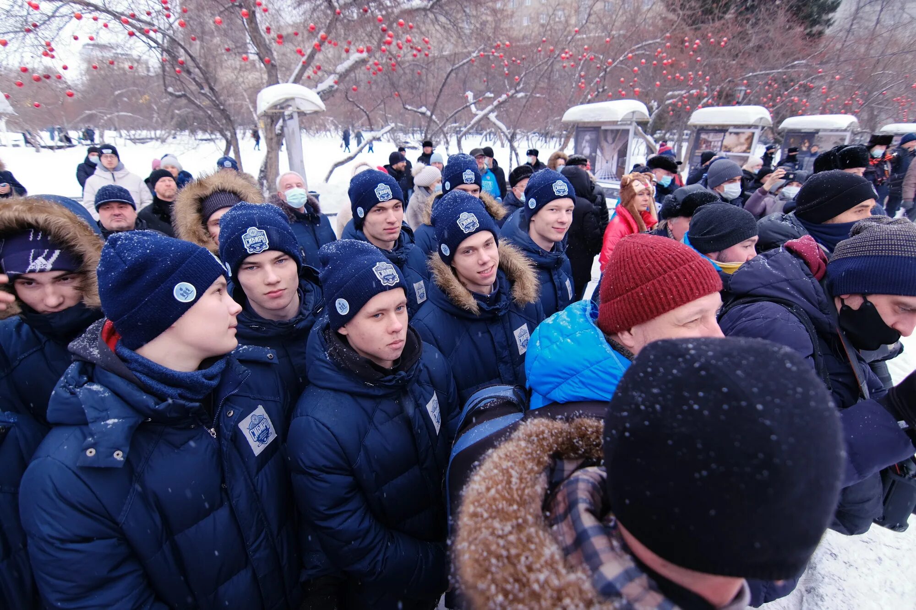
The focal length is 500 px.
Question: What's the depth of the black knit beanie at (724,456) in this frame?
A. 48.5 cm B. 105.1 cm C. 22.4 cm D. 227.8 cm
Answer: A.

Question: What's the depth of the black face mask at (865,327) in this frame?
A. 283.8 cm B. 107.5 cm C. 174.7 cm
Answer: B.

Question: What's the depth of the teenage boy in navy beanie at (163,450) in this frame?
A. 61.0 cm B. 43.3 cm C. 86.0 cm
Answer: C.

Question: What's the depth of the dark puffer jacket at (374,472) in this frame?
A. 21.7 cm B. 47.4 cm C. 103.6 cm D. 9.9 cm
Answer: C.

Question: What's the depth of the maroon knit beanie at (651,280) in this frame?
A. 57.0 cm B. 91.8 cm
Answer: B.

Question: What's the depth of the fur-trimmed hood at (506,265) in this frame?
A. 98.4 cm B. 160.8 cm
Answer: B.

